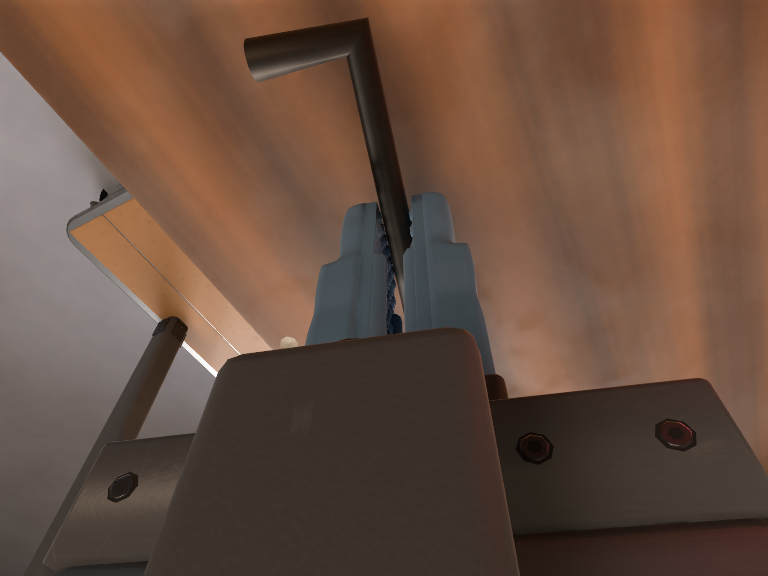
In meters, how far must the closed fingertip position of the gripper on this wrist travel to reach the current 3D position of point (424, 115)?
0.04

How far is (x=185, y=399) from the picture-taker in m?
1.49

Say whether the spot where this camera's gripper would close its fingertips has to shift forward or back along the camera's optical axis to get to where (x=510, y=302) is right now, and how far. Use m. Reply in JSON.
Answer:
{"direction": "forward", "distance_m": 0.034}

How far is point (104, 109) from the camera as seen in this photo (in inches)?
5.79

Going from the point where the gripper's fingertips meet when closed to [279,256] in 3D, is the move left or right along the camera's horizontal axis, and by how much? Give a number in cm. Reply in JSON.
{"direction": "left", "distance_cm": 4.4}

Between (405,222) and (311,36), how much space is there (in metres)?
0.06

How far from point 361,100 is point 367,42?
0.043 ft

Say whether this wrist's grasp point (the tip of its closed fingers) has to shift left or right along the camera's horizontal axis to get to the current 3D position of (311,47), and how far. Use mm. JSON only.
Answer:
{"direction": "left", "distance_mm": 22}

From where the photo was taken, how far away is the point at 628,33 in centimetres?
13.1

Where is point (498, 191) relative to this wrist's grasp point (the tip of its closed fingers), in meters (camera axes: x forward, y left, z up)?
(0.004, -0.032, 0.015)

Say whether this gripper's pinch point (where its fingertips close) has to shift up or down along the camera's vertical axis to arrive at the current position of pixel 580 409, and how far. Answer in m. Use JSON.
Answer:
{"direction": "down", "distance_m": 0.034}

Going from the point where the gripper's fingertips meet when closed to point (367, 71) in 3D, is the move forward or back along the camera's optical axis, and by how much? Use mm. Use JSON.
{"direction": "back", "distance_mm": 40}

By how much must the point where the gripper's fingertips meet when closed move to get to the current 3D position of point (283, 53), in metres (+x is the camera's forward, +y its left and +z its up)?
(-0.043, 0.029, 0.038)

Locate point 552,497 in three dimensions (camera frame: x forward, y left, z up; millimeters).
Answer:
(61, -21, -26)

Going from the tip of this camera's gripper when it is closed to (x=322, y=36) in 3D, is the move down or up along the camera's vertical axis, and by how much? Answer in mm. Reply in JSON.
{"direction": "up", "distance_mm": 41}

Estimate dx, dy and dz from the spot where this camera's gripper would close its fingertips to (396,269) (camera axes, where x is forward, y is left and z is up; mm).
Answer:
(-2, 2, -11)

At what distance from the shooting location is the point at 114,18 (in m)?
0.13

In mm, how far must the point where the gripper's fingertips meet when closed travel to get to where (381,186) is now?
25

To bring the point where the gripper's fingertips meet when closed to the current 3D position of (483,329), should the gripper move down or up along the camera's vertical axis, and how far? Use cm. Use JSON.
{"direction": "down", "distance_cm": 2.5}
